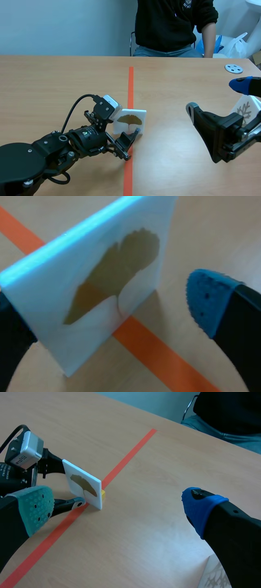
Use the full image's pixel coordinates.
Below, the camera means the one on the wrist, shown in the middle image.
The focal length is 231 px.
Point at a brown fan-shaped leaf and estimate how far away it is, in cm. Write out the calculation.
Location: (122, 265)
Edges: (65, 320), (152, 233)
Apparent size = sqrt((152 - 65)**2 + (320 - 233)**2) = 123 px
Actual size ~ 5.9 cm
Depth = focal length * actual size / apparent size = 231 * 5.9 / 123 = 11.1 cm
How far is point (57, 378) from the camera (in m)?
0.14
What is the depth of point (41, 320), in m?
0.08
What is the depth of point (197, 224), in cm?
21.0
